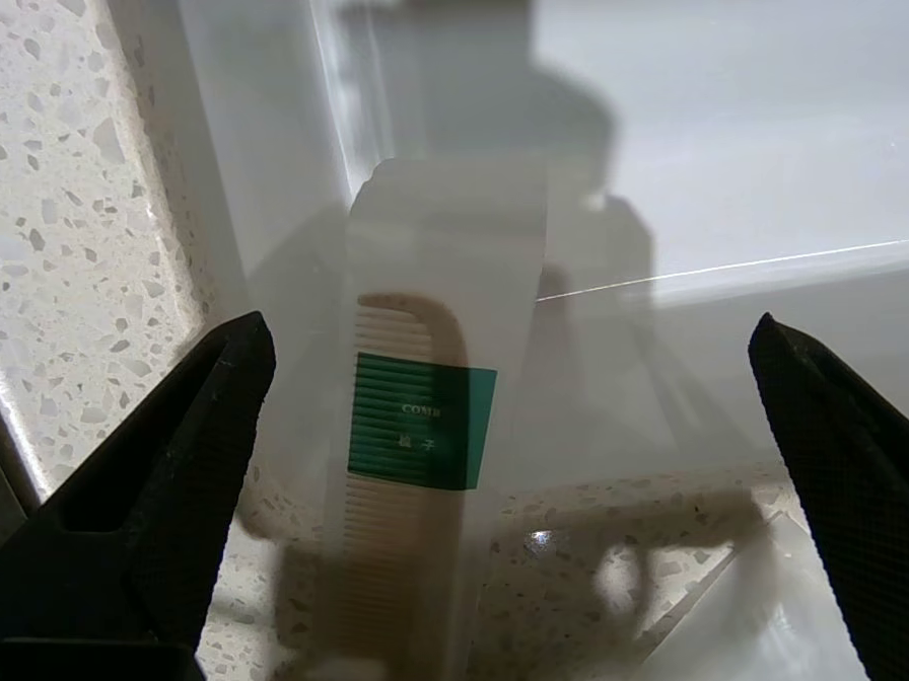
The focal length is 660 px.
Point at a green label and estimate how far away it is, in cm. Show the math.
Position in the image: (420, 413)
Edges: (352, 414), (485, 432)
Size in pixels = √((485 - 352)² + (432 - 414)²) = 134 px
Actual size ≈ 2.9 cm
Distance from the camera = focal length · actual size / size in pixels = 660 · 2.9 / 134 = 14.3 cm
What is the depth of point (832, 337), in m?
0.218
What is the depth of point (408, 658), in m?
0.161
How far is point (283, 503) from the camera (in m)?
0.158
